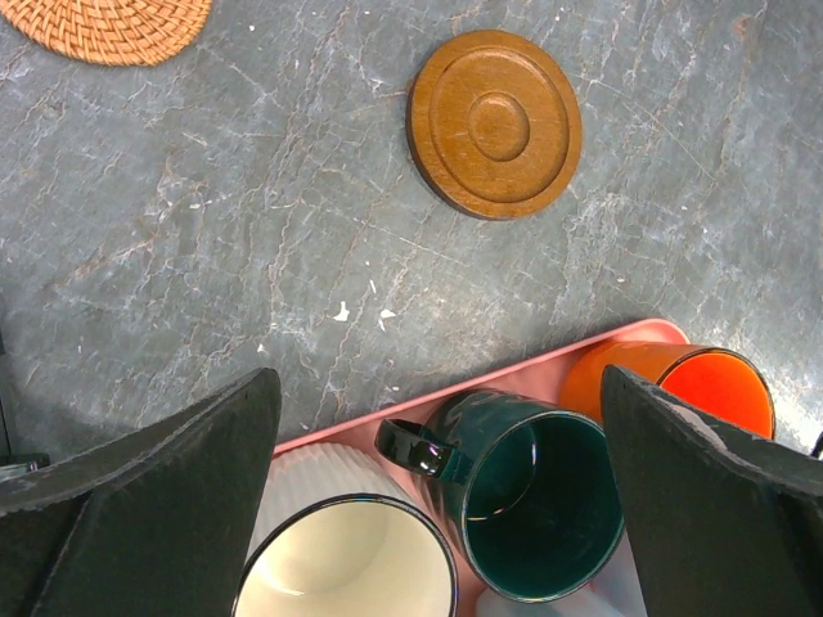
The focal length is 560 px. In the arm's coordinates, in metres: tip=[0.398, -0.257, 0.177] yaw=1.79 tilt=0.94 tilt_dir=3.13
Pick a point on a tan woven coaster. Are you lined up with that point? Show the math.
Tan woven coaster: at (124, 32)
Where the gripper would land if lowered straight down: (348, 351)
Gap right in the image ≈ -0.109 m
Gap up in the image ≈ 0.153 m
Image right, in the arm's axes = (cos(yaw), sin(yaw)) = (cos(1.79), sin(1.79)) = (-0.217, 0.976)
Image up, in the arm's axes = (-sin(yaw), cos(yaw)) = (-0.976, -0.217)
Move = gap right × image right + gap up × image up = -0.109 × (-0.217, 0.976) + 0.153 × (-0.976, -0.217) = (-0.126, -0.140) m
Target = tip + move = (0.398, -0.257) + (-0.126, -0.140) = (0.272, -0.397) m
Length of the move = √((-0.126)² + (-0.140)²) = 0.188 m
Lined up (within 0.02 m)? 0.188 ≥ 0.02, so no
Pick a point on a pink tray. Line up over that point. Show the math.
Pink tray: at (533, 378)
Where the gripper would land if lowered straight down: (348, 351)
Gap right in the image ≈ 0.113 m
Gap up in the image ≈ -0.019 m
Image right, in the arm's axes = (cos(yaw), sin(yaw)) = (cos(1.79), sin(1.79)) = (-0.217, 0.976)
Image up, in the arm's axes = (-sin(yaw), cos(yaw)) = (-0.976, -0.217)
Move = gap right × image right + gap up × image up = 0.113 × (-0.217, 0.976) + (-0.019) × (-0.976, -0.217) = (-0.006, 0.114) m
Target = tip + move = (0.398, -0.257) + (-0.006, 0.114) = (0.392, -0.143) m
Length of the move = √((-0.006)² + 0.114²) = 0.114 m
Lined up to begin with (within 0.02 m)? 0.114 ≥ 0.02, so no
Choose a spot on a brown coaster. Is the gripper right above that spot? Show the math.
Brown coaster: at (494, 131)
Where the gripper would land if lowered straight down: (348, 351)
Gap right in the image ≈ 0.084 m
Gap up in the image ≈ 0.129 m
Image right, in the arm's axes = (cos(yaw), sin(yaw)) = (cos(1.79), sin(1.79)) = (-0.217, 0.976)
Image up, in the arm's axes = (-sin(yaw), cos(yaw)) = (-0.976, -0.217)
Move = gap right × image right + gap up × image up = 0.084 × (-0.217, 0.976) + 0.129 × (-0.976, -0.217) = (-0.144, 0.054) m
Target = tip + move = (0.398, -0.257) + (-0.144, 0.054) = (0.254, -0.203) m
Length of the move = √((-0.144)² + 0.054²) = 0.154 m
Lined up (within 0.02 m)? 0.154 ≥ 0.02, so no
